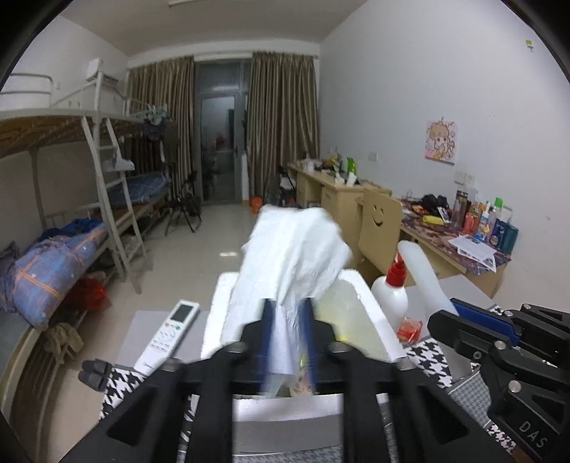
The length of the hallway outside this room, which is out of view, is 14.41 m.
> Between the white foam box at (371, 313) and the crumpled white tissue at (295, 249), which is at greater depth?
The white foam box
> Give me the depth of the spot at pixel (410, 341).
Roughly 33.0 cm
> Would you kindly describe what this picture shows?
A robot gripper is holding a crumpled white tissue over a white box, in a room with a bunk bed, curtains and desks.
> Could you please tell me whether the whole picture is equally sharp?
No, the dark gripper parts at the bottom centre look blurred while much of the room is clearer.
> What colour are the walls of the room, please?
White
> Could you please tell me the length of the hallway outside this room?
14.41 m
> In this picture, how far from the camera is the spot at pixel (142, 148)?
Roughly 277.3 cm
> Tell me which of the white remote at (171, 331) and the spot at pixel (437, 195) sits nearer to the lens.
The white remote at (171, 331)
